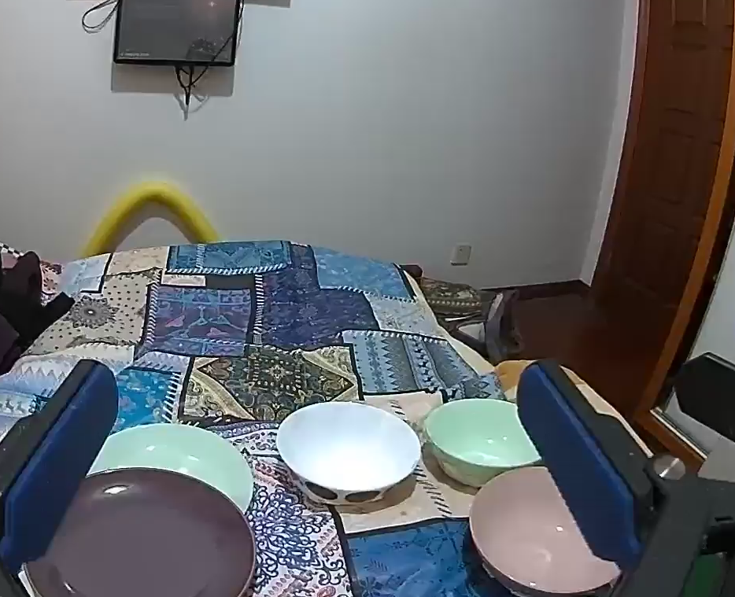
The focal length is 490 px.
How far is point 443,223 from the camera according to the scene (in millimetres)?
1978

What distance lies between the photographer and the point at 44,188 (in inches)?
52.38

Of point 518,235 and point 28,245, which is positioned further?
point 518,235

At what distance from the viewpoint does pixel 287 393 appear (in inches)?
24.26

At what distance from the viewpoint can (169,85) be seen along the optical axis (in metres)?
1.350

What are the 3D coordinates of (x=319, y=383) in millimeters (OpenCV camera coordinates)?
(-64, 117, 653)

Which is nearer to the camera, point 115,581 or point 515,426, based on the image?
point 115,581

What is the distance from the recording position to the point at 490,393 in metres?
0.613

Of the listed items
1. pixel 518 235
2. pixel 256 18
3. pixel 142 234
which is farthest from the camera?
pixel 518 235

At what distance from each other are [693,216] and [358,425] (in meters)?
1.909

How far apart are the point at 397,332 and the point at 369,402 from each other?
17.1 cm

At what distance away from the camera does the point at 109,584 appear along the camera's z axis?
0.950 feet

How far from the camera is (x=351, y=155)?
1.695 meters

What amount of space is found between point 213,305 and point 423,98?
1.238 metres

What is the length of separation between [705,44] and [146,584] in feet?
7.796

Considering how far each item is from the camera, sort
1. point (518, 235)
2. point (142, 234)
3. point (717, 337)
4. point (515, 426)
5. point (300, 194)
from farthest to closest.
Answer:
point (518, 235)
point (300, 194)
point (142, 234)
point (717, 337)
point (515, 426)

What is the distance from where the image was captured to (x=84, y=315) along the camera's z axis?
74.9 cm

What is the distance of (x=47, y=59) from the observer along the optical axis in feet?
3.773

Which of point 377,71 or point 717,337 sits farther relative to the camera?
point 377,71

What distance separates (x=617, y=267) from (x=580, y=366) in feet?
2.038

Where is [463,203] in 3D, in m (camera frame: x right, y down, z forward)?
(0.403, -0.389, 1.970)

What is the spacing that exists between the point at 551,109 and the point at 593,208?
630 mm

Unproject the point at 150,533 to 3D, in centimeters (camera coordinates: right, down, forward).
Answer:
(-17.7, 20.9, 35.1)
